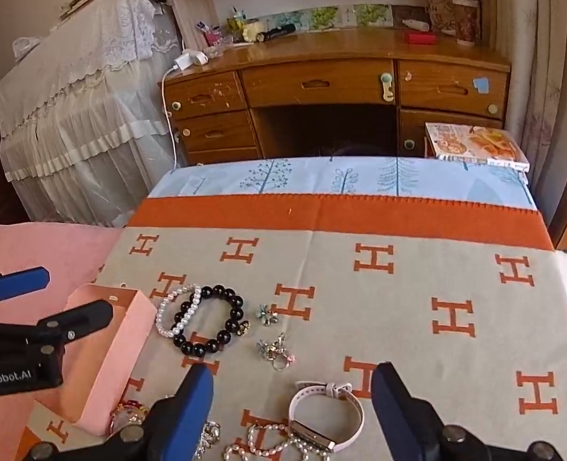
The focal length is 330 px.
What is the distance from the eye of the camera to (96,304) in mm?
184

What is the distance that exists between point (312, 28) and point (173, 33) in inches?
23.62

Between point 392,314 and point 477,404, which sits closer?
point 477,404

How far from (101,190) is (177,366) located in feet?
4.776

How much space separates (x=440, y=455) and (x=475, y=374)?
0.790ft

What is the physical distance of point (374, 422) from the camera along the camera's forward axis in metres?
0.238

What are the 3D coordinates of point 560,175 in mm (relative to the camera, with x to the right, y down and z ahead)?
(770, -197, 668)

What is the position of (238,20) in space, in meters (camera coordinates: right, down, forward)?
(-0.204, -0.969, 1.260)

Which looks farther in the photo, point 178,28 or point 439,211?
point 178,28

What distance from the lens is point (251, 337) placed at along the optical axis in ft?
1.084

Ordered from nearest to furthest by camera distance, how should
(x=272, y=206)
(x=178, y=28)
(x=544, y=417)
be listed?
(x=544, y=417), (x=272, y=206), (x=178, y=28)

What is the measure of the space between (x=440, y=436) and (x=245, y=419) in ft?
0.802

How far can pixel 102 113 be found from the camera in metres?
1.146

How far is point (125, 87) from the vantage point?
111.7 centimetres

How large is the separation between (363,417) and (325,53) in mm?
943

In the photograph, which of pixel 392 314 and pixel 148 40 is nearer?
pixel 392 314

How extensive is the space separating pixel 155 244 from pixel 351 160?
344mm

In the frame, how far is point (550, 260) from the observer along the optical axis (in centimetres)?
30.7

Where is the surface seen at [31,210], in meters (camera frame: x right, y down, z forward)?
(-1.817, -0.231, 1.863)

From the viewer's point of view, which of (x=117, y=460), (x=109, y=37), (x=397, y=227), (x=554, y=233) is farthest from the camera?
(x=109, y=37)

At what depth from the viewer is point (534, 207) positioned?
375 mm

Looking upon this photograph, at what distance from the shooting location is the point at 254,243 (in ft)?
1.419

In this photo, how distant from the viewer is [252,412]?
0.268 m
